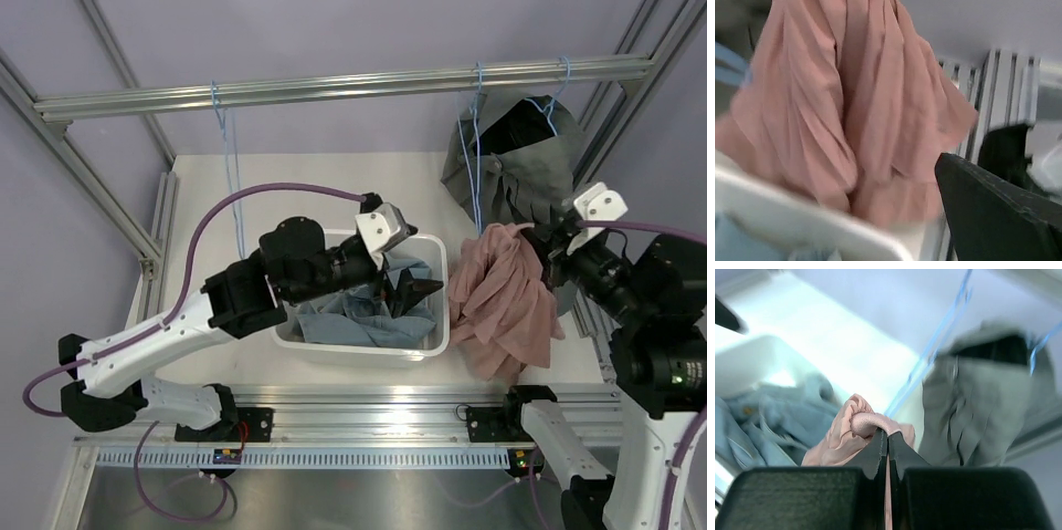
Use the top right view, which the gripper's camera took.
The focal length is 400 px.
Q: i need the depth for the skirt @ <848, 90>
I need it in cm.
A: 28.0 cm.
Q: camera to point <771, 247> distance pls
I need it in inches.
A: 18.2 in.
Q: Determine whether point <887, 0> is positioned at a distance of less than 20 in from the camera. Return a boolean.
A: True
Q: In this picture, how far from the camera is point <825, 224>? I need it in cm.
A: 39.4 cm.
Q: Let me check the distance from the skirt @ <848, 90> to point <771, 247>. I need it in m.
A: 0.271 m.
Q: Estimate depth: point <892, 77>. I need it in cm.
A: 25.7 cm.
